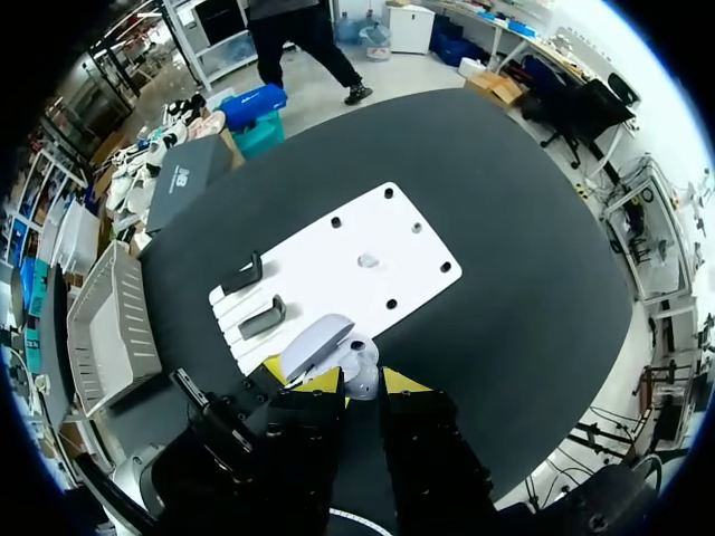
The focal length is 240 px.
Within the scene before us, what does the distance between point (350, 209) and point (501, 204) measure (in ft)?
0.758

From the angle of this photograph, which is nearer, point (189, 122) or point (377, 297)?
point (377, 297)

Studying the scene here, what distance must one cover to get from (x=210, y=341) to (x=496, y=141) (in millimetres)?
585

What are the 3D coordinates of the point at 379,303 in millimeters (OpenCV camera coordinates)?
(19, 26, 268)

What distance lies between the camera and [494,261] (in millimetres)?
286

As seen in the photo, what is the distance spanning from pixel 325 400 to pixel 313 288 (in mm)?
199

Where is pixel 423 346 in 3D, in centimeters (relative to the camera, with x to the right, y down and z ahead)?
(7.3, 7.8, 26.4)

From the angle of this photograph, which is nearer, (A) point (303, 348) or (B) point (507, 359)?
(A) point (303, 348)

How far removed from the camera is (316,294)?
0.892 ft

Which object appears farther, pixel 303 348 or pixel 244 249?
pixel 244 249

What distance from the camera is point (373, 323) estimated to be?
0.264m

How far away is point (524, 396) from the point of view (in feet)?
0.800

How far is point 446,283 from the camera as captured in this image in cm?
27.2

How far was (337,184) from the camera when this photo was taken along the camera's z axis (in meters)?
0.313

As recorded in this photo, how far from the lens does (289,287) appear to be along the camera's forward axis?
0.898 ft

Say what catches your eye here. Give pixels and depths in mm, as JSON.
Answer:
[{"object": "open case", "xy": [332, 350], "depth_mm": 111}]

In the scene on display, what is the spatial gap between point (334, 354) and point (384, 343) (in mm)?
166

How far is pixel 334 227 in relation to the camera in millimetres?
286
